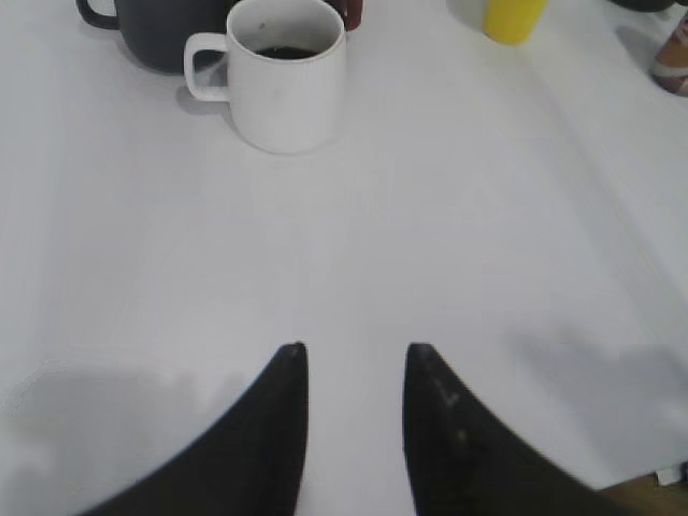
Along the gripper's own up/down axis, how far is the cup near (285, 74) from the gripper's pointing line? Up 0.049 metres
how far forward along the approach axis is the cup near (285, 74) relative to the finger tips 0.269 metres
quick check: the cup near (285, 74) left or right of the tool tip Left
